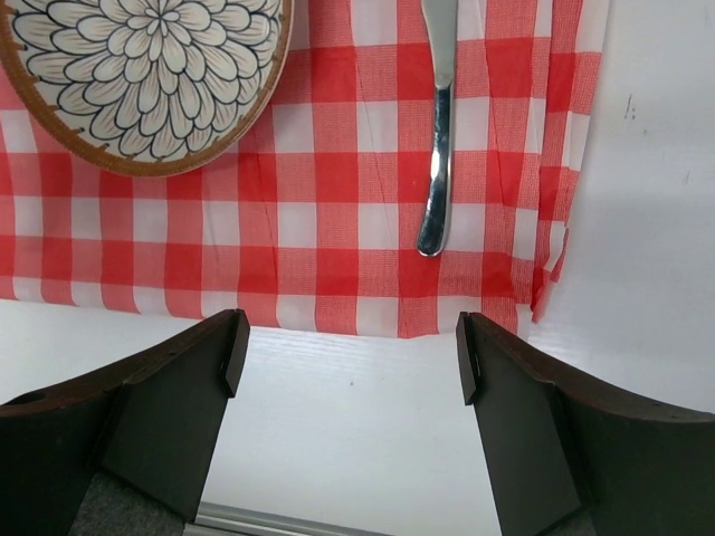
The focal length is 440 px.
How far away along the pointing direction is the cloth at (292, 229) from the gripper fingertips?

To be level with the cloth at (292, 229), the gripper must still advance 131 mm.

Please estimate the fingertips' distance from the knife at (438, 223).

Distance from the claw tips to the knife at (438, 223) is estimated at 150 mm.

lateral offset of the cloth at (292, 229) from the gripper fingers?

Measured sideways from the fingers, the position of the cloth at (292, 229) is 47 mm to the left.

